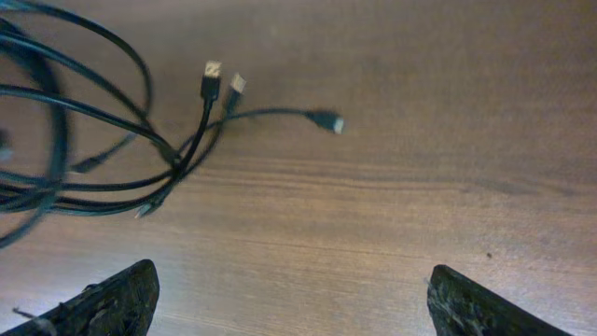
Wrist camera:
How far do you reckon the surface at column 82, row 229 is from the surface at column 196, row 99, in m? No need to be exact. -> 0.25 meters or so.
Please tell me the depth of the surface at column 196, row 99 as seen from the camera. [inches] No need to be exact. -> Roughly 17 inches from the viewpoint.
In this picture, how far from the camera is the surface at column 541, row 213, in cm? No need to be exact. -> Looks like 30 centimeters.
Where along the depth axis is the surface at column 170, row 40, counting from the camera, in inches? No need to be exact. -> About 19 inches from the camera.
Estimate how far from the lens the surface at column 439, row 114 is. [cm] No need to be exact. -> About 35 centimeters from the camera.
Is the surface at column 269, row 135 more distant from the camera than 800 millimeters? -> No.
